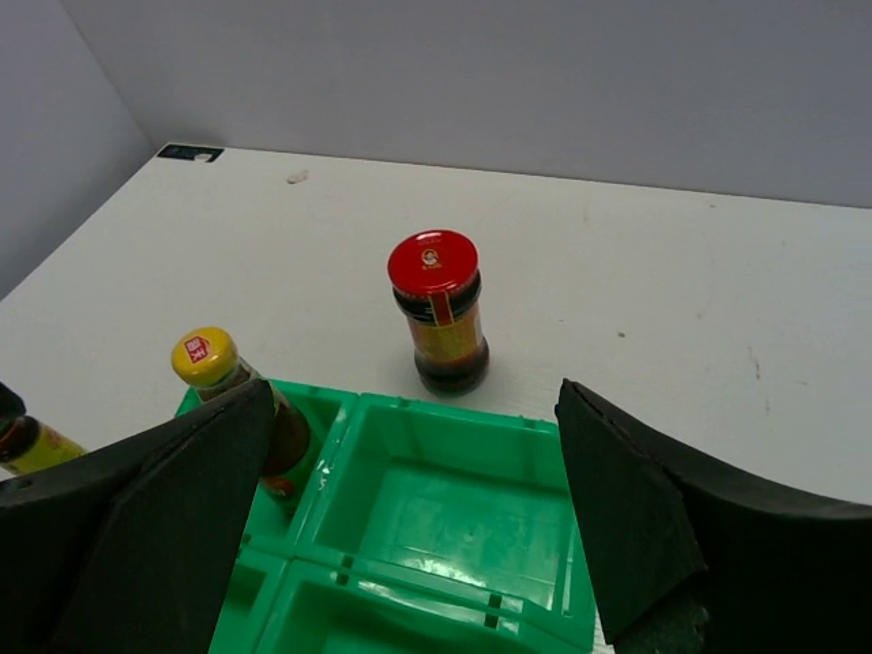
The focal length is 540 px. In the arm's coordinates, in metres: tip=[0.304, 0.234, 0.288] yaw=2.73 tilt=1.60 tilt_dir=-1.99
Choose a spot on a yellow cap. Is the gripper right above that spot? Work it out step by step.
Yellow cap: pixel (205, 354)
Spot straight below the gripper: (481, 593)
Gap right in the picture ≈ -0.131 m
Gap up in the picture ≈ 0.091 m
Picture right, in the arm's axes = (cos(yaw), sin(yaw)) = (cos(2.73), sin(2.73)) = (-0.916, 0.400)
Picture up, in the arm's axes = (-sin(yaw), cos(yaw)) = (-0.400, -0.916)
Move = gap right × picture right + gap up × picture up = -0.131 × (-0.916, 0.400) + 0.091 × (-0.400, -0.916) = (0.084, -0.136) m
Goal = tip + move = (0.304, 0.234) + (0.084, -0.136) = (0.388, 0.098) m
Distance to move = √(0.084² + (-0.136)²) = 0.160 m
Lined up (within 0.02 m)? 0.160 ≥ 0.02, so no
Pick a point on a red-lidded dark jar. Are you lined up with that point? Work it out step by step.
Red-lidded dark jar: pixel (433, 273)
Spot straight below the gripper: (481, 593)
Gap right in the picture ≈ -0.019 m
Gap up in the picture ≈ 0.195 m
Picture right, in the arm's axes = (cos(yaw), sin(yaw)) = (cos(2.73), sin(2.73)) = (-0.916, 0.400)
Picture up, in the arm's axes = (-sin(yaw), cos(yaw)) = (-0.400, -0.916)
Move = gap right × picture right + gap up × picture up = -0.019 × (-0.916, 0.400) + 0.195 × (-0.400, -0.916) = (-0.061, -0.186) m
Goal = tip + move = (0.304, 0.234) + (-0.061, -0.186) = (0.243, 0.048) m
Distance to move = √((-0.061)² + (-0.186)²) = 0.196 m
Lined up (within 0.02 m)? 0.196 ≥ 0.02, so no
